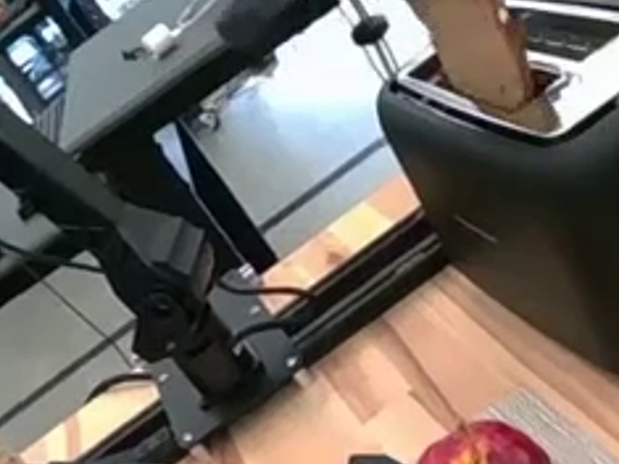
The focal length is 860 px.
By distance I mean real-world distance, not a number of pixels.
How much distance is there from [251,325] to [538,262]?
0.318 metres

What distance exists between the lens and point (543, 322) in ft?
1.929

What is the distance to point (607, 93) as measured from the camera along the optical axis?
0.473m

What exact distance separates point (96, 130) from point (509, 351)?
0.722m

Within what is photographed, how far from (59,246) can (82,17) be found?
2.605m

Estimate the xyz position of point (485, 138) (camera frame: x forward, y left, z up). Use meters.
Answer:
(0.511, -0.097, 0.051)

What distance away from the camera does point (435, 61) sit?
61.2cm

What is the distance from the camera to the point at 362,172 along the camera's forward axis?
2876 mm

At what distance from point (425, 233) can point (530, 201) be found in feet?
0.955

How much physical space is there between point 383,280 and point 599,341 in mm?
246

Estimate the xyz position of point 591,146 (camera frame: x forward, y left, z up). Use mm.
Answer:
(457, -137, 41)

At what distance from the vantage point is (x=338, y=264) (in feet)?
2.718

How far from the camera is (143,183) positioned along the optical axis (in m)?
1.216

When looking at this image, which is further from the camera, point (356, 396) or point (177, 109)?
point (177, 109)

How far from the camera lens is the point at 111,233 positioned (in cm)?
64.3

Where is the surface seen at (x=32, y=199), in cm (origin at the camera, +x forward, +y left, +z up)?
(62.7, 20.8, 2.5)

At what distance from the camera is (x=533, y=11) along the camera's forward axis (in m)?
0.592

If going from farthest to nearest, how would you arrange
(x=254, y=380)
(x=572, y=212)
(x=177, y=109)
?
(x=177, y=109) → (x=254, y=380) → (x=572, y=212)

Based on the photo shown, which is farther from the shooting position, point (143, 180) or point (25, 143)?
point (143, 180)

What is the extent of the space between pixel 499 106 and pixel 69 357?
2.638 m

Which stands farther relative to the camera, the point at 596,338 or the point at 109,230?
the point at 109,230

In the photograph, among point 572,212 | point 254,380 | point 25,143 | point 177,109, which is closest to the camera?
point 572,212

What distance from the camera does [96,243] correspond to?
64.9 centimetres
